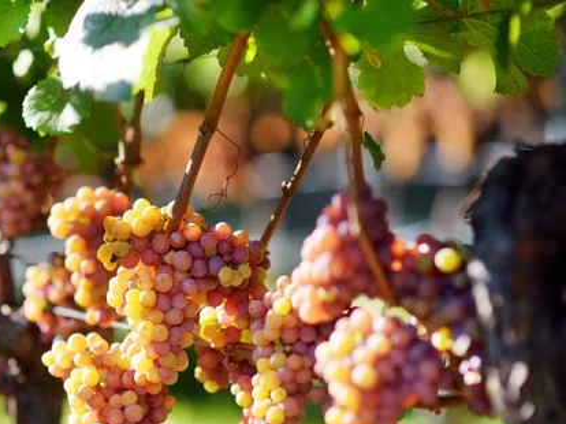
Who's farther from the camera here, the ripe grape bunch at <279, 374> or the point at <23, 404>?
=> The point at <23, 404>.
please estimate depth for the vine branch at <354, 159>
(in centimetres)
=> Roughly 100.1 centimetres from the viewpoint.
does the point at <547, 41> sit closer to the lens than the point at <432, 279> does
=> no
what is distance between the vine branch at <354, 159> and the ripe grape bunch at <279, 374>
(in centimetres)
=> About 16.0 centimetres apart.
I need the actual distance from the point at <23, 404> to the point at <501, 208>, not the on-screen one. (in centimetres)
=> Estimated: 69.1 centimetres.
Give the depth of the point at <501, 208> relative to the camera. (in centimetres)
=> Looks like 92.9 centimetres.
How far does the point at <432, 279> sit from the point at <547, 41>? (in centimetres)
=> approx 31.7 centimetres
